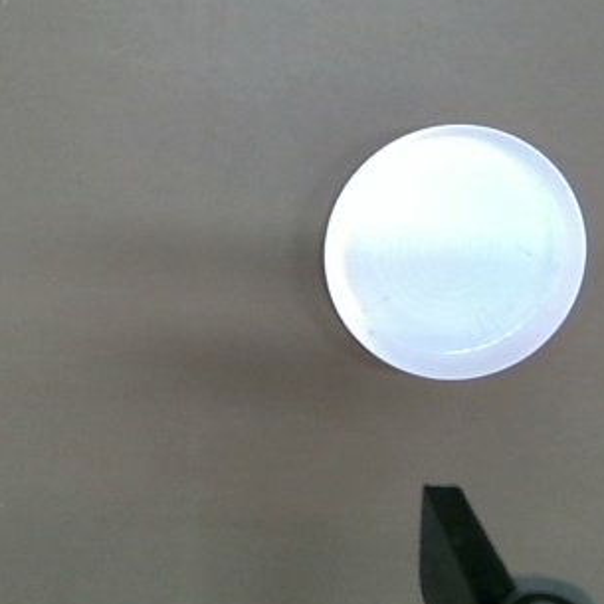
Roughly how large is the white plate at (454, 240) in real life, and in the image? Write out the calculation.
True size: about 18.5 cm
Edge pixels: (325, 252), (585, 252)
Apparent size = 585 - 325 = 260 px
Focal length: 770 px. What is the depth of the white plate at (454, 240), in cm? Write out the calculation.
Depth = focal length * true size / apparent size = 770 * 18.5 / 260 = 54.8 cm
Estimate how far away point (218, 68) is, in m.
0.550
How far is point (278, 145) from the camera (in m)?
0.557
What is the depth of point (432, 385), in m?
0.579
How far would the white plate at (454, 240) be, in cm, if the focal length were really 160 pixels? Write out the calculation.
Depth = focal length * true size / apparent size = 160 * 18.5 / 260 = 11.4 cm
